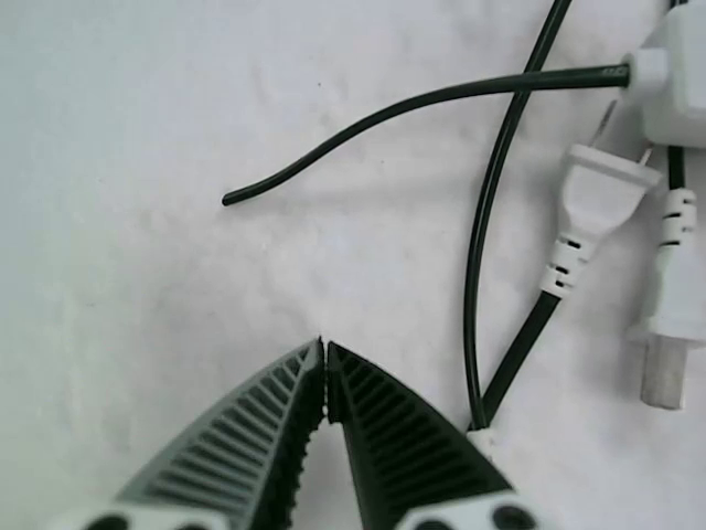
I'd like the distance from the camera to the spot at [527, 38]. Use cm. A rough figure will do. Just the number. 15
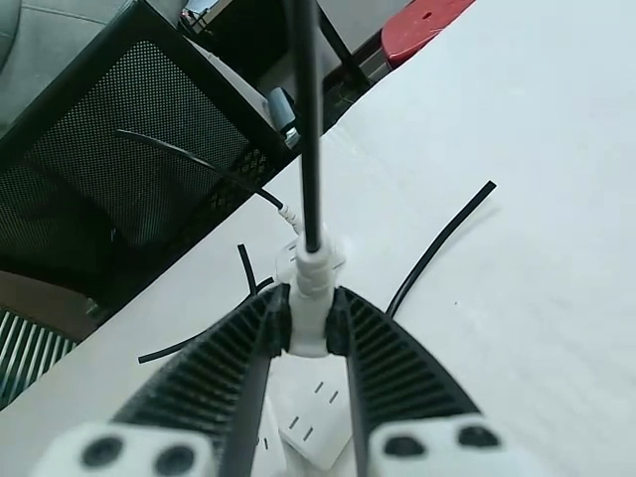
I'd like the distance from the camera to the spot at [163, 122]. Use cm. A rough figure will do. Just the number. 64
